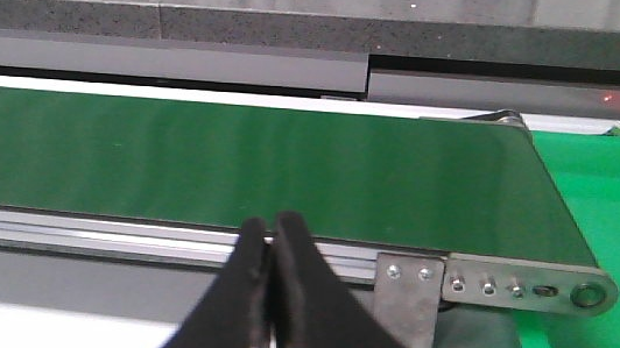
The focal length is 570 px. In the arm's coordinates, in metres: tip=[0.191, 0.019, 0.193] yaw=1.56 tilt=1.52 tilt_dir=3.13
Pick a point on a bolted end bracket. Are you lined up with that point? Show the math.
Bolted end bracket: at (528, 284)
Spot straight below the gripper: below the image
Offset right in the image ≈ 0.130 m
Offset up in the image ≈ 0.133 m
Image right, in the arm's axes = (cos(yaw), sin(yaw)) = (cos(1.56), sin(1.56)) = (0.011, 1.000)
Image up, in the arm's axes = (-sin(yaw), cos(yaw)) = (-1.000, 0.011)
Move = offset right × image right + offset up × image up = 0.130 × (0.011, 1.000) + 0.133 × (-1.000, 0.011) = (-0.132, 0.131) m
Goal = tip + move = (0.191, 0.019) + (-0.132, 0.131) = (0.059, 0.150) m
Distance to move = √((-0.132)² + 0.131²) = 0.186 m
Lined up (within 0.02 m)? 0.186 ≥ 0.02, so no
